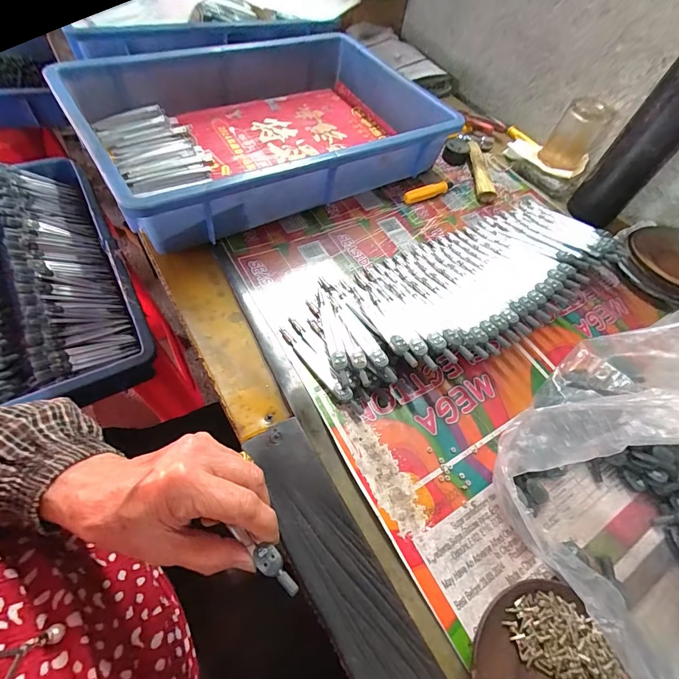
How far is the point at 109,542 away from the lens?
203 mm

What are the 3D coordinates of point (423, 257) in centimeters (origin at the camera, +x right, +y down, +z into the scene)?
(9.7, -9.7, 42.3)

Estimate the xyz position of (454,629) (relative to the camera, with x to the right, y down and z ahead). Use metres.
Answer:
(0.077, 0.193, 0.244)

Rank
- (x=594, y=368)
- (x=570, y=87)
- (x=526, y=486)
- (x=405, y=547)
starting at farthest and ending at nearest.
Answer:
(x=570, y=87) > (x=594, y=368) > (x=526, y=486) > (x=405, y=547)

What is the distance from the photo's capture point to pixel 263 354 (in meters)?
0.332

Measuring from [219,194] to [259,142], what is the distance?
21.5cm

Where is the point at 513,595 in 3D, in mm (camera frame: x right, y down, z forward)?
(117, 172, 247)

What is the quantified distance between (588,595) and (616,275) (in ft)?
1.246

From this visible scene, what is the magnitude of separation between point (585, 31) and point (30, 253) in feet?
2.633

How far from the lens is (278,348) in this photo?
338mm

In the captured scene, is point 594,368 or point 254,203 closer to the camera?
point 594,368

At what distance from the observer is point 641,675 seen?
0.229 meters

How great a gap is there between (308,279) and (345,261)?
5.6cm

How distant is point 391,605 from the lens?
9.50 inches

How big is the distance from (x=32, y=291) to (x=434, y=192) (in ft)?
1.737

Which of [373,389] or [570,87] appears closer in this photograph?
[373,389]

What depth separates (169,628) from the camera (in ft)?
0.966

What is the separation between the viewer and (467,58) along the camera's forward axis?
632mm

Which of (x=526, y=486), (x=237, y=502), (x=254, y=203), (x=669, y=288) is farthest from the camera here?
(x=669, y=288)

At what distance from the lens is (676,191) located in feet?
1.576

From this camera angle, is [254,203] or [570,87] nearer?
[254,203]

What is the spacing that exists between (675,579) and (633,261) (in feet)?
1.160

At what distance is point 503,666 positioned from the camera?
231mm
